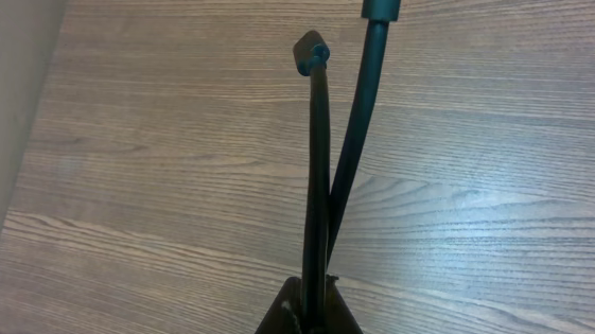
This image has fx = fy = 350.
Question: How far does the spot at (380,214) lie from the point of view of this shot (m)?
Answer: 0.403 m

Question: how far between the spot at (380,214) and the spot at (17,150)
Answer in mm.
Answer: 570 mm

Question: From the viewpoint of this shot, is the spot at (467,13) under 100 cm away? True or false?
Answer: True

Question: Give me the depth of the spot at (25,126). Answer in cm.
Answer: 57.0 cm

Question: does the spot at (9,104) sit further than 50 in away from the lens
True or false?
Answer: False

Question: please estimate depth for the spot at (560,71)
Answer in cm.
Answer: 38.2 cm

